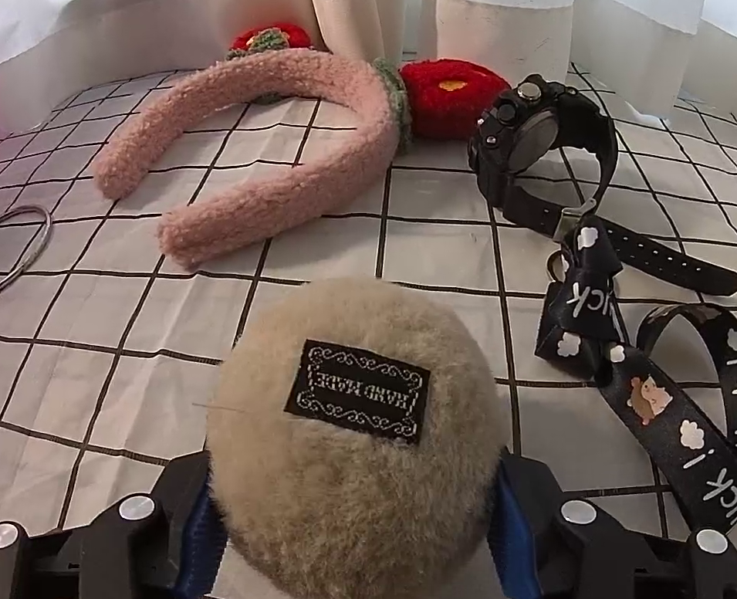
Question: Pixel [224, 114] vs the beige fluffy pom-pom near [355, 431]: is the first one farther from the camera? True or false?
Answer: True.

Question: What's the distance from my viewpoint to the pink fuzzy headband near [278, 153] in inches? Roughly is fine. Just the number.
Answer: 9

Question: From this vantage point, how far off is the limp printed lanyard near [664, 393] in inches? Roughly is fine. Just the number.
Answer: 5

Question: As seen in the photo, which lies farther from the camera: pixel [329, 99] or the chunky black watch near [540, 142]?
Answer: pixel [329, 99]

